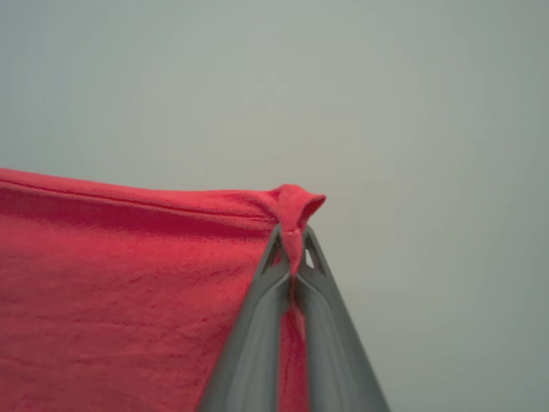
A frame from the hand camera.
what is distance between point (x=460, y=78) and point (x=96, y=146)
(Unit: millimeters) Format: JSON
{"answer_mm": 513}

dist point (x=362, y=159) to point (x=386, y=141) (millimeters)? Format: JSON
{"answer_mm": 38}

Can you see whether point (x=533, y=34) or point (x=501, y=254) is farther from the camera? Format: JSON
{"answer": "point (x=501, y=254)"}

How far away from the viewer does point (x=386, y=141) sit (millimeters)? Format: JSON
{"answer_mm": 367}

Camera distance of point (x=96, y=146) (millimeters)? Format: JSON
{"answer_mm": 430}

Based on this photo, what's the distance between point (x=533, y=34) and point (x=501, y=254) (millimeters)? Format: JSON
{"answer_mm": 274}

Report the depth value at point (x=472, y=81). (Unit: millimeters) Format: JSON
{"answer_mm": 332}

